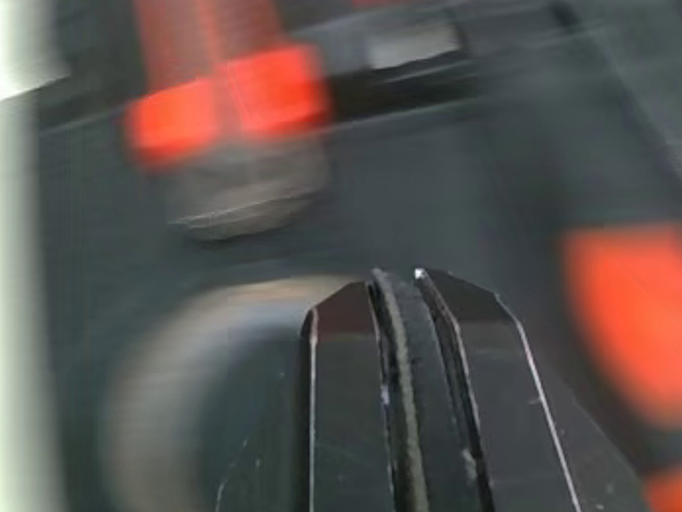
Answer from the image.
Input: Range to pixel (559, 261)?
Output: ~12.1 centimetres.
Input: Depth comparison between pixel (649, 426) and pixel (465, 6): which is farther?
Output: Pixel (465, 6).
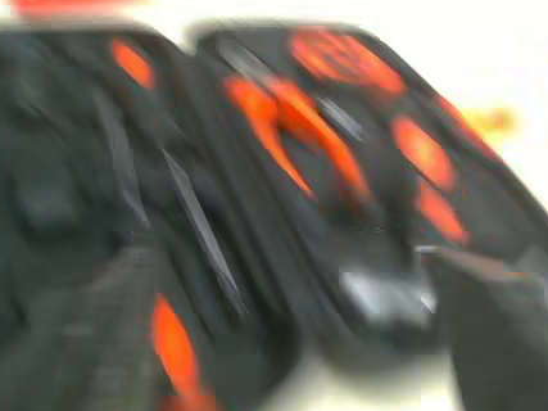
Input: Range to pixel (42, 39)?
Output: ~28.7 centimetres.
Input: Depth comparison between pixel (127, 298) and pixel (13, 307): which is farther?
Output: Pixel (13, 307).
